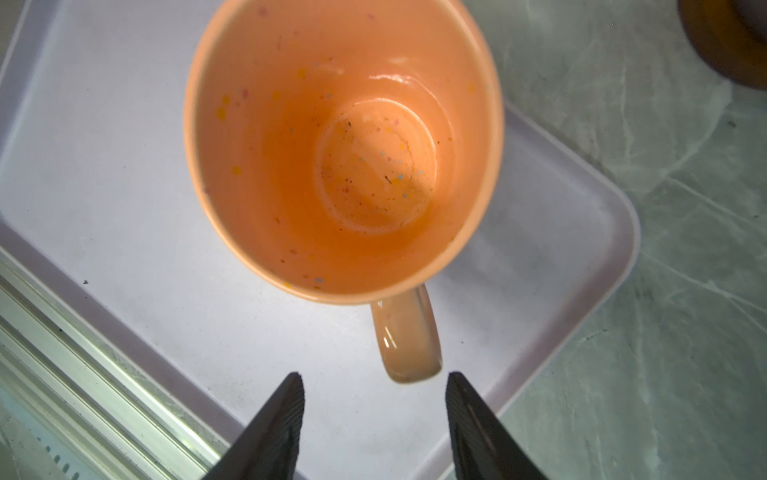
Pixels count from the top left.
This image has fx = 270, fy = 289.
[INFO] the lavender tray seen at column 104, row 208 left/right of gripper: left
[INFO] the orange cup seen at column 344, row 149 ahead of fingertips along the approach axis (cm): 7
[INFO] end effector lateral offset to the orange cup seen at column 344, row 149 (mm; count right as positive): -12
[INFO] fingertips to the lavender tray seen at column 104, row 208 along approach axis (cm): 12
